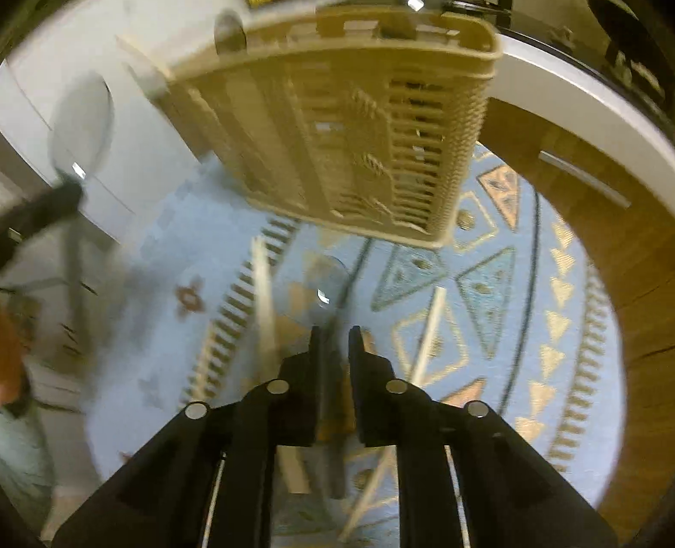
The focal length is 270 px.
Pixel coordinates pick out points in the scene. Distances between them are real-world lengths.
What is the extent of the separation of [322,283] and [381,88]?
0.140 m

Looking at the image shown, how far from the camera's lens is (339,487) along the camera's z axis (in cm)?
13.8

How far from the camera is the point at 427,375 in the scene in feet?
0.516

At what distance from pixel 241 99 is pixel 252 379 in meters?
0.182

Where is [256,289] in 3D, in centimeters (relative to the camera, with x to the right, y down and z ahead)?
(-6.4, 1.2, 20.3)

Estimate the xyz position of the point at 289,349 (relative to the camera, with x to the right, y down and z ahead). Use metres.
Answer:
(-0.034, 0.054, 0.181)

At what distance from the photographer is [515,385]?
0.140 m

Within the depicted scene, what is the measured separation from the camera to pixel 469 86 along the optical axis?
0.068 meters

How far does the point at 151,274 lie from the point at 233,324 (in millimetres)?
133

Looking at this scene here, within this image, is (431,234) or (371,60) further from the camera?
(431,234)

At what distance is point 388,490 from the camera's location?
0.131 meters

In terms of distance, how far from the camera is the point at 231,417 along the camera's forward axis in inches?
2.64

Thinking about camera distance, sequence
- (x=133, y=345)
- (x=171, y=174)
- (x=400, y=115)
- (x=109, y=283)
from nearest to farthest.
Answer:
(x=400, y=115) → (x=133, y=345) → (x=109, y=283) → (x=171, y=174)

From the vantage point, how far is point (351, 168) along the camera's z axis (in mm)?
139

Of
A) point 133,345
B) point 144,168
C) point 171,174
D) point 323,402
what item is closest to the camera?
point 323,402

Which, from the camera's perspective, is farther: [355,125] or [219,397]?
[219,397]

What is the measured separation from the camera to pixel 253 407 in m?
0.069

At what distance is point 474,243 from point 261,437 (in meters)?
0.189

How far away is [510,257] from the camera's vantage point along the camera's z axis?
17.4 centimetres

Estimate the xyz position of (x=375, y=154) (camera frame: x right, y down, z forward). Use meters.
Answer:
(0.019, -0.060, 0.122)

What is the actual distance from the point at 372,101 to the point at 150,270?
27.3cm

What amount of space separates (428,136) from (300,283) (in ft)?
0.451

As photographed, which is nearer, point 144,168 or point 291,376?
point 291,376
